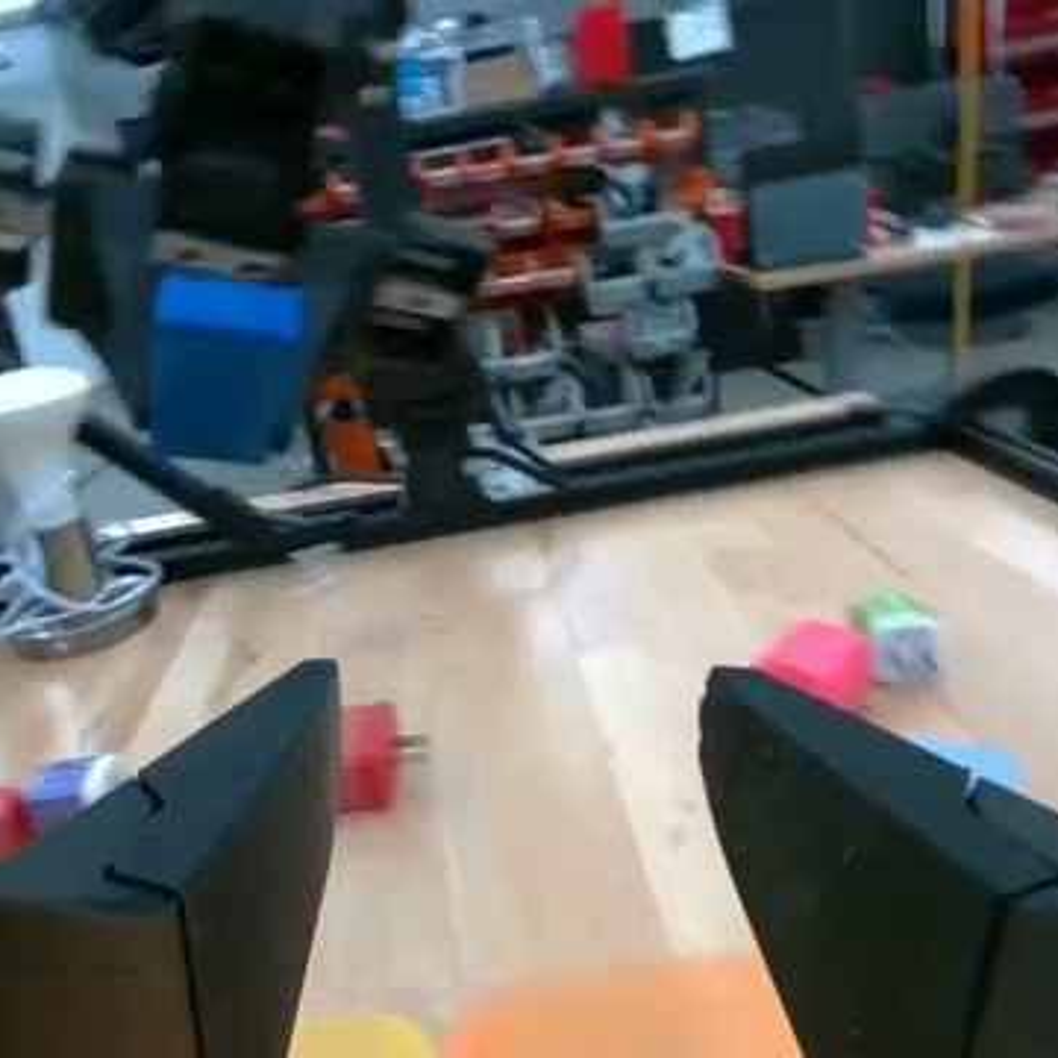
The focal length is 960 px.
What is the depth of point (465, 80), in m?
2.086
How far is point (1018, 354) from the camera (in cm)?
356.5
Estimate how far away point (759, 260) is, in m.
2.100
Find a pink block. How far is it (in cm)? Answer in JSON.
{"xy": [815, 659], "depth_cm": 38.4}
